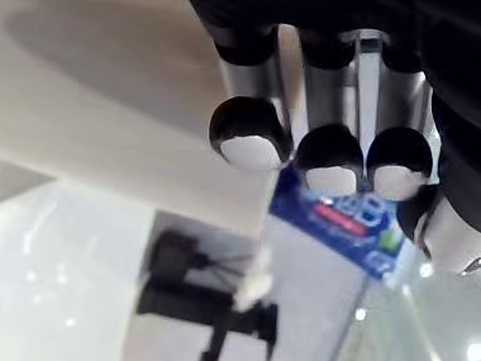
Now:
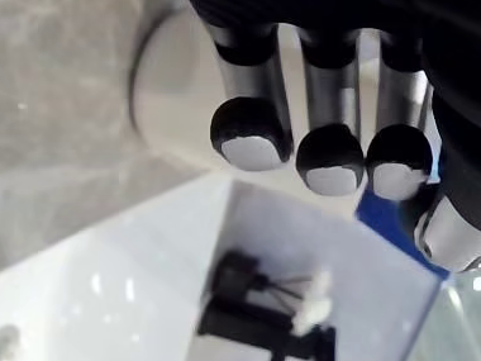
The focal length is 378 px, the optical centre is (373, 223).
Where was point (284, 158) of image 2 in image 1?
on the gripper
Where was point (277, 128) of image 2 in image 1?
on the gripper
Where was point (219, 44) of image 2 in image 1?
on the gripper
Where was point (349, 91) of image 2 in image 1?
on the gripper
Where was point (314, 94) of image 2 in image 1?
on the gripper
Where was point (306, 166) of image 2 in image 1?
on the gripper
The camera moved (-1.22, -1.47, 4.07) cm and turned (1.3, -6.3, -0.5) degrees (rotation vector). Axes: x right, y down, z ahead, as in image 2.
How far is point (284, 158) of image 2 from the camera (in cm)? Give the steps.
Same point in image 1: it moves with the camera, so can't triangulate
Depth by eye: about 11.3 cm
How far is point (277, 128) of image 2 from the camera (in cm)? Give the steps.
Same point in image 1: it moves with the camera, so can't triangulate
Depth by eye: about 10.8 cm
